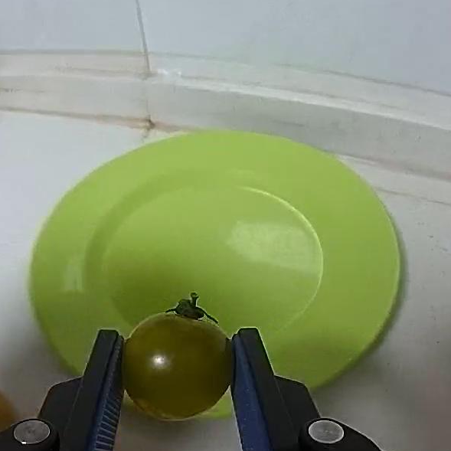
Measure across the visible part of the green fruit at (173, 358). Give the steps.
Real span ~ 2.7 cm
Edges: (150, 316), (202, 411)
Span in pixels = sqrt((202 - 150)**2 + (411 - 316)**2) = 108 px
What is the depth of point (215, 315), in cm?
25.0
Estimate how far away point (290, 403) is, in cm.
8.4
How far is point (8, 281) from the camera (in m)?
0.29
